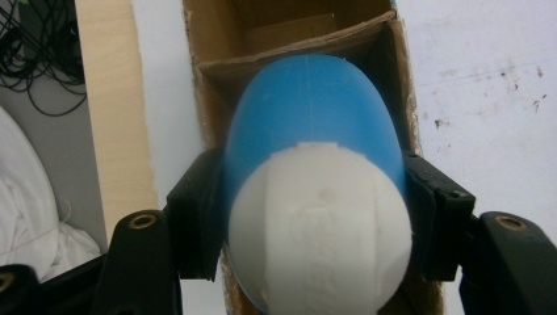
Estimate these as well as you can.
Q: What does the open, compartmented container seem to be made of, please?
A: Brown cardboard
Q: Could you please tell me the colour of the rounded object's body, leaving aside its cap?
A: Blue
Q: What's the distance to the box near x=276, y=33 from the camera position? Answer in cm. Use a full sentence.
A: The camera is separated from the box near x=276, y=33 by 29.5 cm.
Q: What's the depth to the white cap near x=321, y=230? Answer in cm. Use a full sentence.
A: Measured from the camera, the white cap near x=321, y=230 is 5.6 cm away.
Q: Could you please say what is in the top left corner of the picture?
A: Tangled black cables
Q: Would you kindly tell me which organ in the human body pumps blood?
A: The heart
